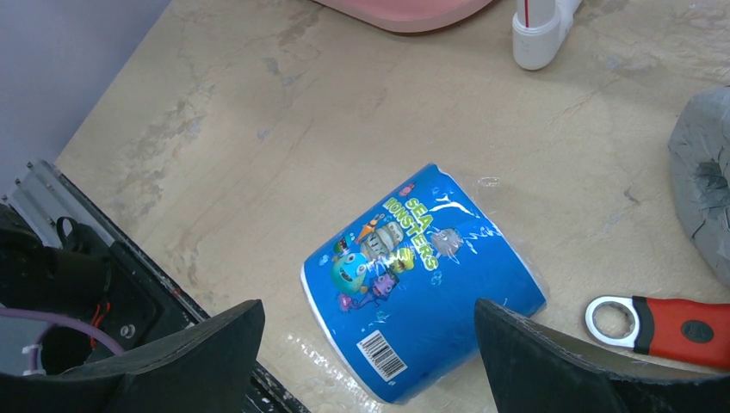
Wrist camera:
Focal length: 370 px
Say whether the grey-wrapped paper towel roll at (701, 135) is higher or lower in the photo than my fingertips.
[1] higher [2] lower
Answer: 1
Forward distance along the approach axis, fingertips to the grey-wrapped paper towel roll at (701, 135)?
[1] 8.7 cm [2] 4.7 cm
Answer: 1
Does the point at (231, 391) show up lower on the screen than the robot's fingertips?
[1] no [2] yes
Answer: 2
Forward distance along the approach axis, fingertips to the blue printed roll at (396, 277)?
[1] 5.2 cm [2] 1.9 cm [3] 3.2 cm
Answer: 3
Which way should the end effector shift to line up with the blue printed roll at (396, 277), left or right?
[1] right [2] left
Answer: 1
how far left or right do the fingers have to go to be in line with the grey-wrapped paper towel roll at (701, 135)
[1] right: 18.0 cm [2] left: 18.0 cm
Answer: 1
